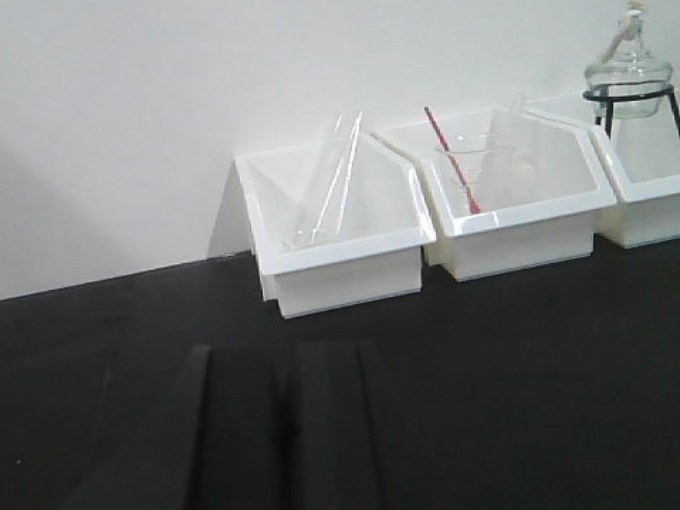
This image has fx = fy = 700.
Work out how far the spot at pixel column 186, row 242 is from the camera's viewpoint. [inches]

Roughly 30.9 inches.

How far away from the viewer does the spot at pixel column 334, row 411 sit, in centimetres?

Roughly 9.5 centimetres.

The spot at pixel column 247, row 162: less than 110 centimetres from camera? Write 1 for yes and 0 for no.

1

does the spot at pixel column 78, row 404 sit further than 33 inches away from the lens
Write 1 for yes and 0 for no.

0

